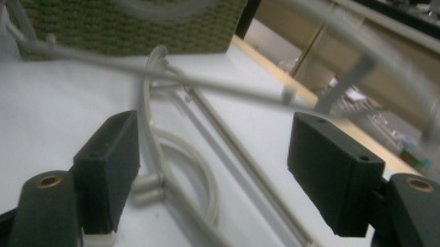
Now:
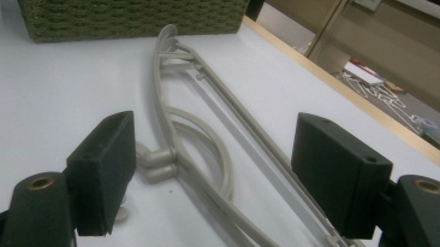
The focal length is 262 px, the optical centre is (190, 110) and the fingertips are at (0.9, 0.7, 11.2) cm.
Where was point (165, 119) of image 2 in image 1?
[153, 142]
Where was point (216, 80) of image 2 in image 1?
[204, 102]
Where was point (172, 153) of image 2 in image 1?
[159, 177]
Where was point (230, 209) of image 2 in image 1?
[213, 233]
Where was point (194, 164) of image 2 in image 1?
[180, 187]
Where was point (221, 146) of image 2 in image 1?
[207, 169]
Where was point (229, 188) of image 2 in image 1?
[214, 212]
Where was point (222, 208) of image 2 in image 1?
[207, 233]
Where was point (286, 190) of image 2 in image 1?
[269, 214]
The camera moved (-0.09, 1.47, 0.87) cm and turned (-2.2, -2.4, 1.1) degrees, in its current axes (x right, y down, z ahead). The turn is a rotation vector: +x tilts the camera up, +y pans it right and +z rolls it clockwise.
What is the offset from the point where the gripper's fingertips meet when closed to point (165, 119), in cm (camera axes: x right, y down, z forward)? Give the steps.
Match in image 1: (153, 142)
Lens distortion: small
Without the rotation = (153, 142) rotated by (2.2, 2.4, -1.1) degrees = (165, 132)
Shift in y = 132 - 119 = 13 px
Pixels from centre = 132 - 110 = 22 px
Depth = (focal length × move down - pixels from centre × move ahead) / shift = (262 × 1.47 - 22 × 0.87) / 13 = (385.14 - 19.14) / 13 = 366 / 13 = 28.2 cm
Right of the camera = (x - centre x) × depth / focal length = (165 - 190) × 28.2 / 262 = -2.7 cm
Down from the camera = (y - centre y) × depth / focal length = (119 - 110) × 28.2 / 262 = 1.0 cm
Offset = (right, down, depth) - fingertips = (-2.7, 1.0, 28.2) - (0.9, 0.7, 11.2) = (-3.6, 0.3, 17.0) cm
Would the fingertips close on that exact spot? no
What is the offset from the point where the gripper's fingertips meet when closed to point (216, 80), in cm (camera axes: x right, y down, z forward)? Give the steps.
Match in image 1: (204, 102)
Lens distortion: small, but there's too little parallax to triangulate reliably
Depth by eye ≈ 36.4 cm
Right of the camera = (x - centre x) × depth / focal length = (216 - 190) × 36.4 / 262 = 3.6 cm
Down from the camera = (y - centre y) × depth / focal length = (80 - 110) × 36.4 / 262 = -4.2 cm
Offset = (right, down, depth) - fingertips = (3.6, -4.2, 36.4) - (0.9, 0.7, 11.2) = (2.7, -4.9, 25.2) cm
Would the fingertips close on that exact spot? no
